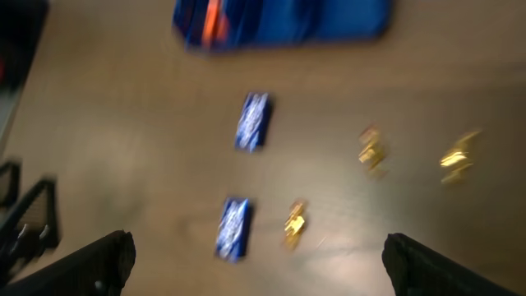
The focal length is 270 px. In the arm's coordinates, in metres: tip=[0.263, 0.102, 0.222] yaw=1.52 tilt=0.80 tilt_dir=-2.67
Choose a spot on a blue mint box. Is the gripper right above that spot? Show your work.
Blue mint box: pixel (252, 127)
Going straight down, the gripper lands at: (357, 212)
Gap right in the picture ≈ -0.128 m
Gap up in the picture ≈ 0.108 m
Picture right, in the arm's axes = (cos(yaw), sin(yaw)) = (cos(1.52), sin(1.52)) = (0.051, 0.999)
Picture up, in the arm's axes = (-sin(yaw), cos(yaw)) = (-0.999, 0.051)
Move = gap right * picture right + gap up * picture up = -0.128 * (0.051, 0.999) + 0.108 * (-0.999, 0.051) = (-0.114, -0.122) m
New position = tip + move = (0.263, 0.102) + (-0.114, -0.122) = (0.149, -0.020) m
Length of the move = sqrt((-0.114)^2 + (-0.122)^2) = 0.167 m
Lined up (within 0.02 m)? 0.167 >= 0.02, so no
